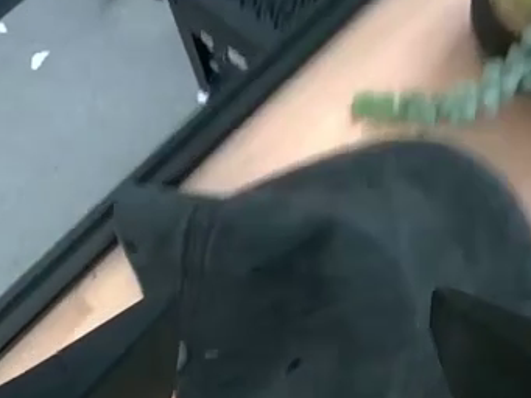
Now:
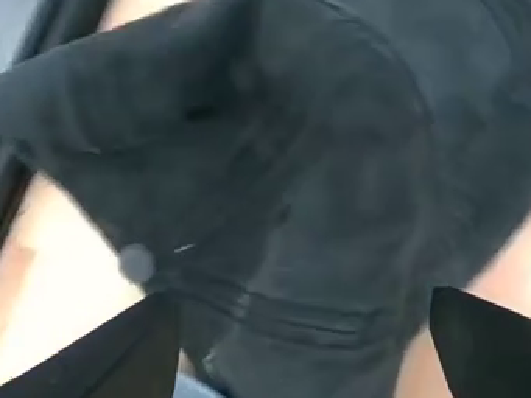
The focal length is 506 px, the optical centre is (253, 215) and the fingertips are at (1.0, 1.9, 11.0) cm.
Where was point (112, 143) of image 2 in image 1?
[194, 267]
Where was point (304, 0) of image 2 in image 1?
[363, 239]
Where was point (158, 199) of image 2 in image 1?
[204, 312]
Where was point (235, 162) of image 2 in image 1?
[269, 309]
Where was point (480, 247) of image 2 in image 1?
out of view
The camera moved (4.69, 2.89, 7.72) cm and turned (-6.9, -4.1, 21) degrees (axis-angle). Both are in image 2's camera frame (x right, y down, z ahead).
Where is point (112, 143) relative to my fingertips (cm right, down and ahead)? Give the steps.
In image 1: (194, 267)
Lens distortion: small
Corrected for the turn = (194, 267) rotated by (6.9, 4.1, -21) degrees = (241, 218)
Parallax in x = 241 - 112 = 129 px
Pixels from centre = 241 - 253 = -12 px
Depth = (focal length * move right - pixels from centre * move ahead) / parallax = (506 * 4.69 - (-12) * 7.72) / 129 = (2373.14 - (-92.64)) / 129 = 2465.78 / 129 = 19.1 cm
Right of the camera = (x - centre x) * depth / focal length = (112 - 253) * 19.1 / 506 = -5.3 cm
Down from the camera = (y - centre y) * depth / focal length = (143 - 215) * 19.1 / 506 = -2.7 cm
From the fingertips = (right, down, depth) - fingertips = (-5.3, -2.7, 19.1) - (1.0, 1.9, 11.0) = (-6.3, -4.6, 8.1) cm
Is that point where the fingertips would close? no
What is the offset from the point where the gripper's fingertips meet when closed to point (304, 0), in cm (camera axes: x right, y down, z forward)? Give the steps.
In image 1: (363, 239)
Lens distortion: small
Corrected for the turn = (363, 239) rotated by (6.9, 4.1, -21) degrees = (392, 130)
Parallax in y = 130 - 0 = 130 px
Pixels from centre = 130 - 215 = -85 px
Depth = (focal length * move down - pixels from centre * move ahead) / parallax = (506 * 2.89 - (-85) * 7.72) / 130 = (1462.34 - (-656.2)) / 130 = 2118.54 / 130 = 16.3 cm
Right of the camera = (x - centre x) * depth / focal length = (304 - 253) * 16.3 / 506 = 1.6 cm
Down from the camera = (y - centre y) * depth / focal length = (0 - 215) * 16.3 / 506 = -6.9 cm
From the fingertips = (right, down, depth) - fingertips = (1.6, -6.9, 16.3) - (1.0, 1.9, 11.0) = (0.6, -8.8, 5.3) cm
Is that point where the fingertips would close? no
